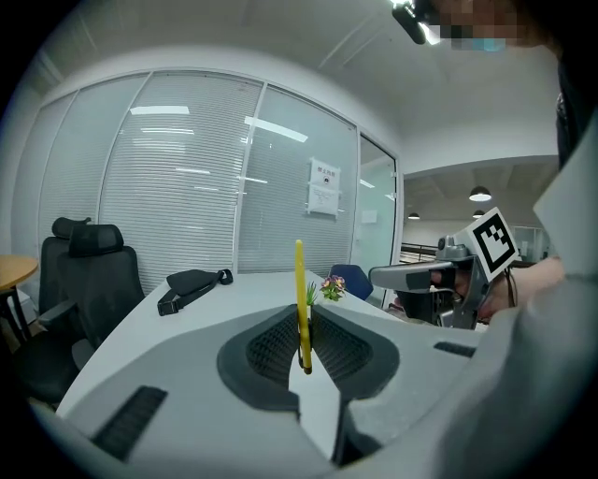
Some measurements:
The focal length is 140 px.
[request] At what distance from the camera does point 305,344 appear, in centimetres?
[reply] Approximately 9.1 cm.
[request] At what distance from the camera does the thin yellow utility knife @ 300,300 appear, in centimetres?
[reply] Approximately 10.2 cm.
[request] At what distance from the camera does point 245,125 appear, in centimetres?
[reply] Approximately 83.6 cm.
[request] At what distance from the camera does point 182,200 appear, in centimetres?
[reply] Approximately 71.0 cm.
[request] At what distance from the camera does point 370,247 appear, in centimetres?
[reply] Approximately 166.0 cm.
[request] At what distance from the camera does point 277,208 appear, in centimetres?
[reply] Approximately 101.6 cm.
